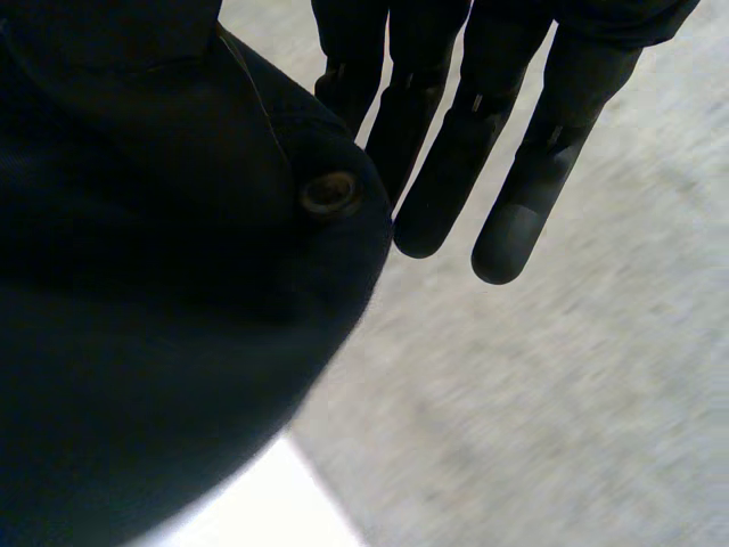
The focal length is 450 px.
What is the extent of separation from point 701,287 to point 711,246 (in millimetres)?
49

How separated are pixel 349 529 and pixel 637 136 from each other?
0.585 meters

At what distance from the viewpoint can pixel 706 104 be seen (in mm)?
528

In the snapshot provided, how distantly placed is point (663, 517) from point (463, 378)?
25.9 cm

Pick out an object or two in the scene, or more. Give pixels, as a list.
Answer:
- metal button (332, 194)
- garment (147, 319)

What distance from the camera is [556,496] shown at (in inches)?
19.99

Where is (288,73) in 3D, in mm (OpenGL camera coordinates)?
(-99, 270, -616)

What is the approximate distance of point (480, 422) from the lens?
1.736 ft

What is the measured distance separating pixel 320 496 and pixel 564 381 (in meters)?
0.316

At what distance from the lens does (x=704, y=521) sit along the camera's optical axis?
0.483m

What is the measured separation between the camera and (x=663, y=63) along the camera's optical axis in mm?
540

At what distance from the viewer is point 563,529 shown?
50.3cm

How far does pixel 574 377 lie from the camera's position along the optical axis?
1.700ft

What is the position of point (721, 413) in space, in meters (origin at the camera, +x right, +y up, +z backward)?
(0.399, -0.158, -0.491)

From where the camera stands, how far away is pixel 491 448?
1.719 feet
